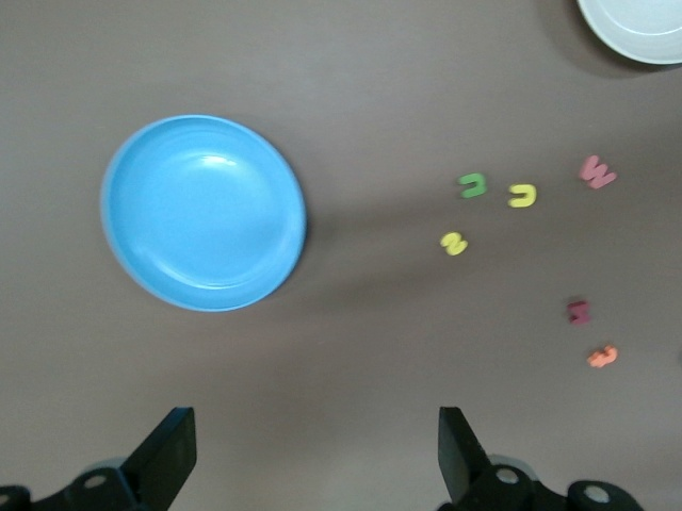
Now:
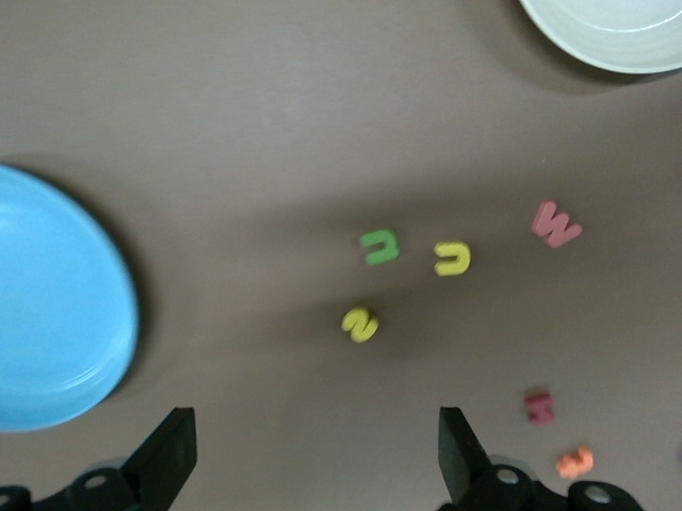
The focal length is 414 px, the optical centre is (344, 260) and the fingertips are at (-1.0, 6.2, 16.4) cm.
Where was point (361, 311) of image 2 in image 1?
[456, 232]
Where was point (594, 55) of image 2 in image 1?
[630, 51]
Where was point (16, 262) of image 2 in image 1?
[215, 191]
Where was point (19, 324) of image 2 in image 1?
[207, 237]
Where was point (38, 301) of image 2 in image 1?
[224, 221]
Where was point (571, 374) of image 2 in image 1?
[603, 286]
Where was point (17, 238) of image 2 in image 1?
[220, 174]
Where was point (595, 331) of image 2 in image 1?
[622, 253]
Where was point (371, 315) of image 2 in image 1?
[462, 236]
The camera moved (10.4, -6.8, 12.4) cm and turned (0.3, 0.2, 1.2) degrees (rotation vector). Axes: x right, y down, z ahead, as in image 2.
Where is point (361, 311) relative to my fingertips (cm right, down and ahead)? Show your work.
In image 1: (456, 232)
Lens distortion: small
Corrected for the turn = (456, 232) rotated by (-0.3, -0.2, -1.2) degrees = (454, 232)
Shift in x = 454 − 361 = 93 px
Pixels from centre = 454 − 344 = 110 px
Depth = (focal length × move right − pixels from centre × move ahead) ÷ shift = (414 × 10.4 − 110 × 12.4) ÷ 93 = (4305.6 − 1364) ÷ 93 = 2941.6 ÷ 93 = 31.6 cm
Right of the camera = (x − centre x) × depth ÷ focal length = (361 − 344) × 31.6 ÷ 414 = 1.3 cm
Down from the camera = (y − centre y) × depth ÷ focal length = (311 − 260) × 31.6 ÷ 414 = 3.9 cm
From the fingertips = (right, down, depth) − fingertips = (1.3, 3.9, 31.6) − (-1.0, 6.2, 16.4) = (2.3, -2.3, 15.2) cm
If I closed now, would that point be between the fingertips? no
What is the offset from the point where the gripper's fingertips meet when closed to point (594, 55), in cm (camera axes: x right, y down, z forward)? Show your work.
In image 1: (630, 51)
Lens distortion: small, but the point shifts too little to triangulate reliably
Depth ≈ 25.4 cm
Right of the camera ≈ 15.5 cm
Down from the camera ≈ -12.7 cm
From the fingertips = (right, down, depth) − fingertips = (15.5, -12.7, 25.4) − (-1.0, 6.2, 16.4) = (16.5, -18.9, 9.0) cm
If I closed now, would that point be between the fingertips? no
